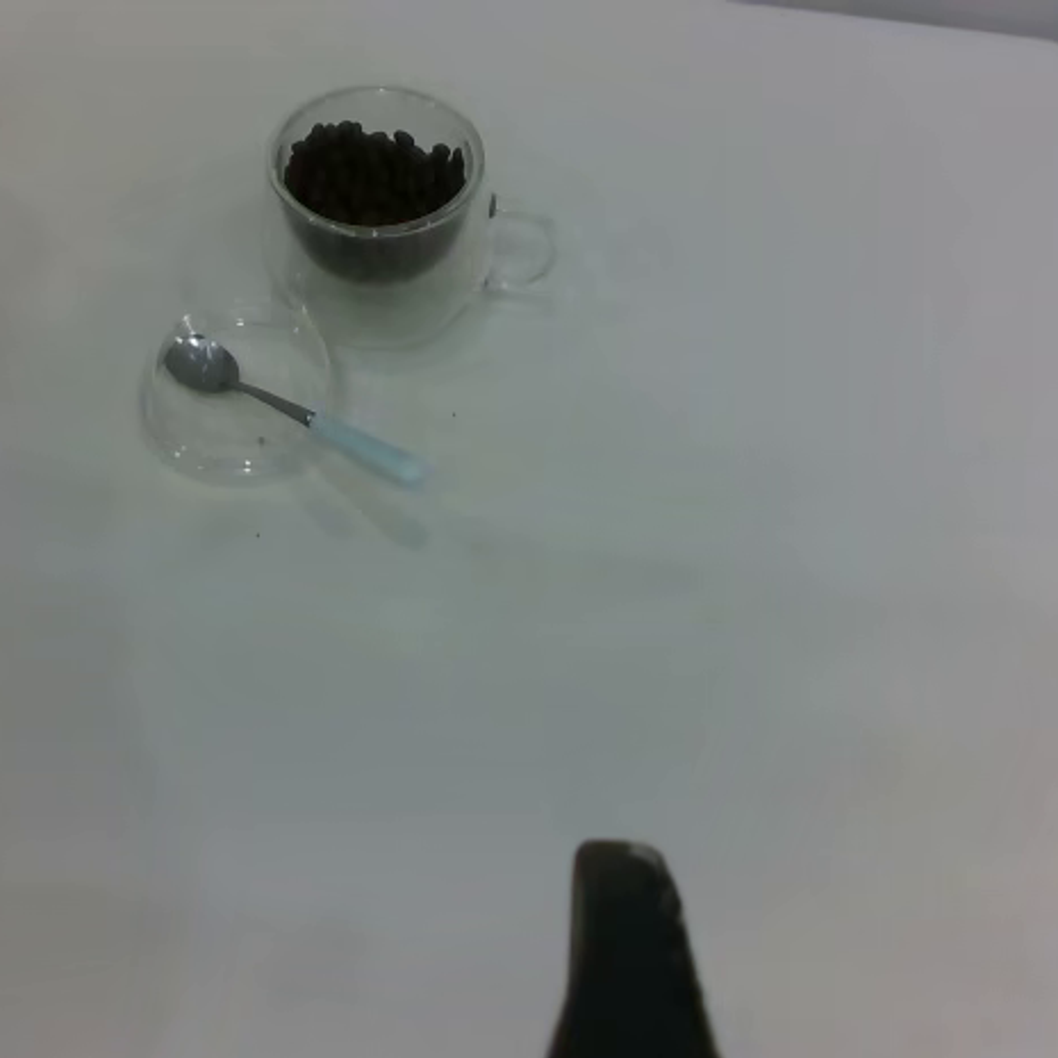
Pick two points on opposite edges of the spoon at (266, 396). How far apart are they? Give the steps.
True span ~ 12.6 cm
Edge pixels: (166, 346), (424, 475)
Span in pixels = sqrt((424 - 166)**2 + (475 - 346)**2) = 288 px
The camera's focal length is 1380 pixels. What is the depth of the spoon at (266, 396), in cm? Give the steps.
Distance from the camera = focal length * true span / span in pixels = 1380 * 12.6 / 288 = 60.4 cm
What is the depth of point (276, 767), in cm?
49.6
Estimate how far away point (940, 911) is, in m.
0.473
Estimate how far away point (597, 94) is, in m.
0.688
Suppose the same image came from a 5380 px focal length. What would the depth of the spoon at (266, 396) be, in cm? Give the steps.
Distance from the camera = focal length * true span / span in pixels = 5380 * 12.6 / 288 = 235.4 cm
